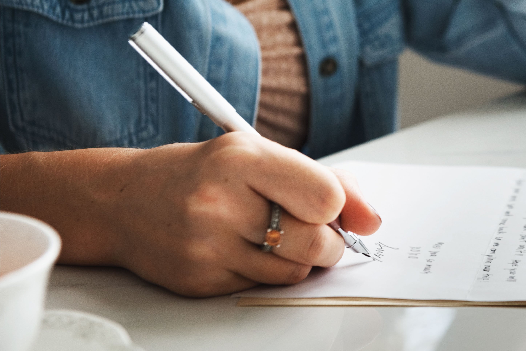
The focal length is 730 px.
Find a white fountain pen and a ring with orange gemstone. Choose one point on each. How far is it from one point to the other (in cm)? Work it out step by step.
White fountain pen: at (203, 96), depth ≈ 31.0 cm
Ring with orange gemstone: at (273, 229), depth ≈ 29.2 cm
Offset across the image ≈ 6.3 cm
Depth offset = 31.0 − 29.2 = 1.8 cm
Total distance = √(offset across the image² + depth offset²) = √(6.3² + 1.8²) = 6.6 cm
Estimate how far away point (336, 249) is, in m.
0.307
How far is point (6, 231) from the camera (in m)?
0.215
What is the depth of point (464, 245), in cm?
33.2
